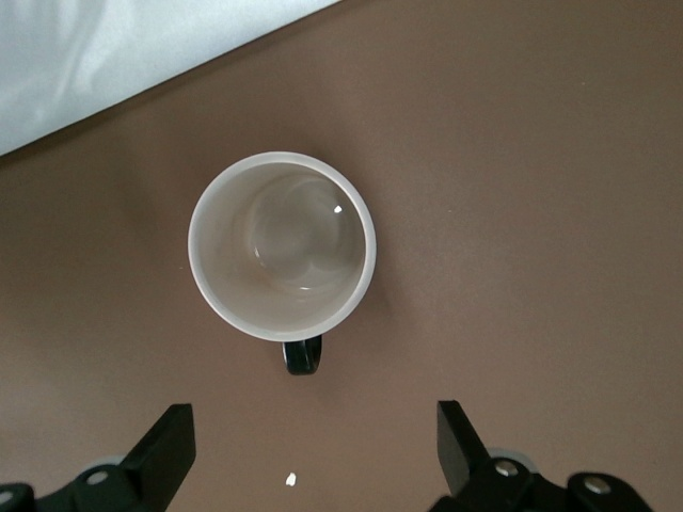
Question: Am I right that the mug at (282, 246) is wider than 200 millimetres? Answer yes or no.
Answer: no

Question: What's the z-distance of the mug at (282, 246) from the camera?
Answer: about 293 millimetres

